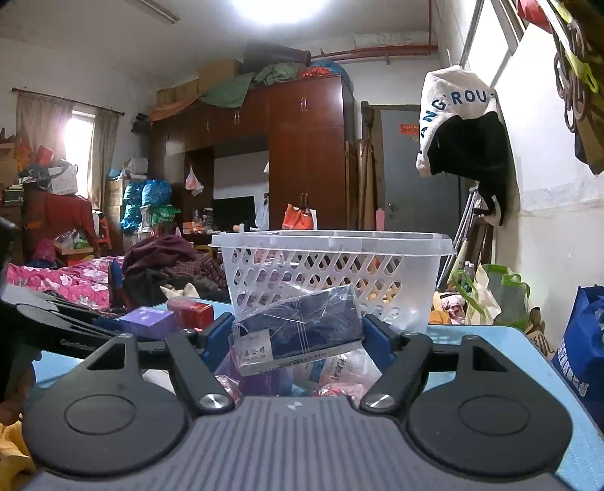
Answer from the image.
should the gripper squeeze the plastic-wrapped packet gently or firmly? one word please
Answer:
gently
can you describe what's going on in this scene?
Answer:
a gripper is holding a plastic-wrapped packet in front of a plastic basket on a table. behind it is a cluttered room with a tall wooden wardrobe, a curtained window and a bed with a patterned cover. bags and other belongings are piled up all around.
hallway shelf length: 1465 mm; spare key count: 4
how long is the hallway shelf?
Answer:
1465 mm
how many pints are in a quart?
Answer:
two pints
Compute the depth of the dark wrapped packet located at x=298, y=329 in camera coordinates. Use metres.
Answer:
approximately 0.13 m
Compute the depth of the point at x=413, y=256 in camera coordinates. Use metres.
Answer:
approximately 0.23 m
Check which of the point at x=182, y=47 and the point at x=433, y=310 is farther from the camera.
Answer:
the point at x=182, y=47
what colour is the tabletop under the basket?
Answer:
the tabletop is light blue.
